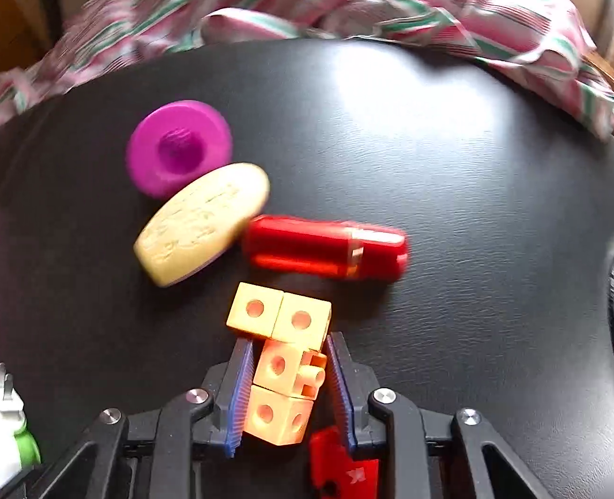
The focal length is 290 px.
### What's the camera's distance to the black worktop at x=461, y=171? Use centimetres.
16.6 centimetres.

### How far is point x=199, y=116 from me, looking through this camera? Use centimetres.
13.8 centimetres.

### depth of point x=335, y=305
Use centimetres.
13.3 centimetres.

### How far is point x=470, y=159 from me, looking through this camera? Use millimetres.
170 millimetres.

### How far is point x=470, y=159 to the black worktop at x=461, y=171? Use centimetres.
1.7 centimetres.

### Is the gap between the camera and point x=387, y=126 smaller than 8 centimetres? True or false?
False.

